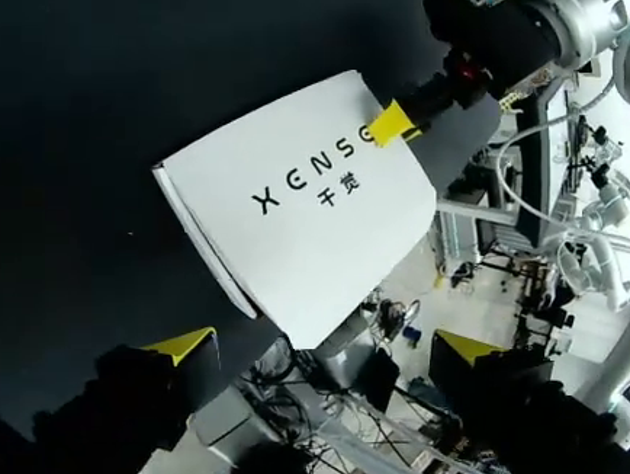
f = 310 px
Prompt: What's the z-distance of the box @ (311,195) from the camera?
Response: Approx. 8 inches

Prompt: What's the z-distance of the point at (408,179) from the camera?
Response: Approx. 10 inches

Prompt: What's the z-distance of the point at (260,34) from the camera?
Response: Approx. 9 inches

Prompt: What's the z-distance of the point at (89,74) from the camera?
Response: Approx. 6 inches

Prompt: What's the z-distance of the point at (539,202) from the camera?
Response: Approx. 43 inches

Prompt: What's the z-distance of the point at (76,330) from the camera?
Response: Approx. 7 inches

